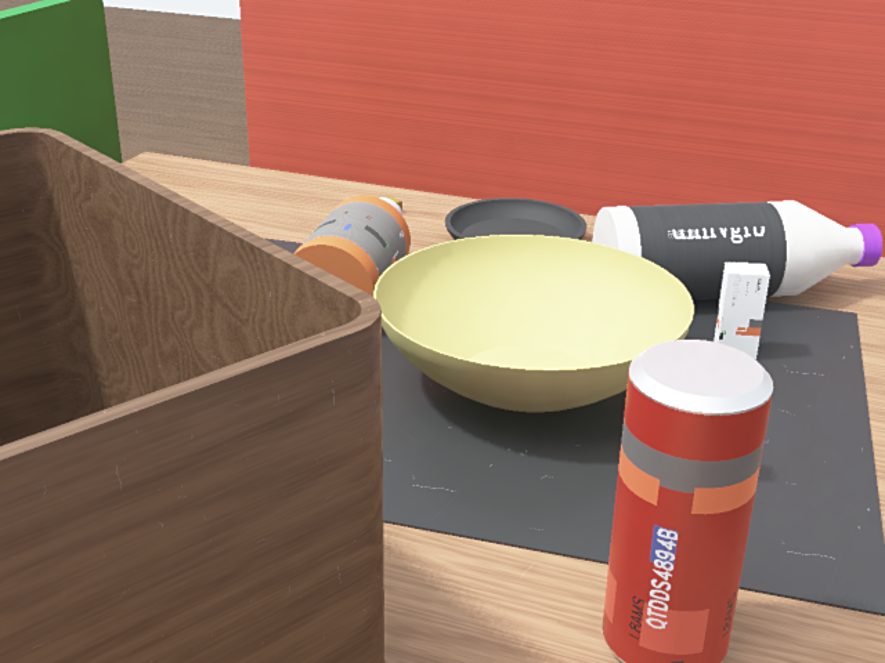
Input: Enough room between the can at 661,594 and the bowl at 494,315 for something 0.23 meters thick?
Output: Nope.
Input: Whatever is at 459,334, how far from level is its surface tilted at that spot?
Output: Roughly 35°.
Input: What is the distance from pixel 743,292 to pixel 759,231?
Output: Roughly 0.08 meters.
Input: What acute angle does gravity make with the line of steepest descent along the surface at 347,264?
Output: Roughly 0°.
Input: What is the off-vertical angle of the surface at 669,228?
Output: Roughly 54°.
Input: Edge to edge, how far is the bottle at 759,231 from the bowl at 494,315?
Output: Roughly 0.02 meters.
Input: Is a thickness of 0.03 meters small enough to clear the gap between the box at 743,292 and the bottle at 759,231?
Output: Yep.
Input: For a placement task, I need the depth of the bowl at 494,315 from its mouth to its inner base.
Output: Roughly 0.06 meters.
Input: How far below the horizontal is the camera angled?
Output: Roughly 27°.
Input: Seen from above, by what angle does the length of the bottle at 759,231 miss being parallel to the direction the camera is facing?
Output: Roughly 82°.
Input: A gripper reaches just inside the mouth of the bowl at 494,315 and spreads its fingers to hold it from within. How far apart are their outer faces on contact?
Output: Roughly 0.18 meters.
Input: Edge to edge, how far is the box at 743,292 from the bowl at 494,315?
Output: Roughly 0.03 meters.
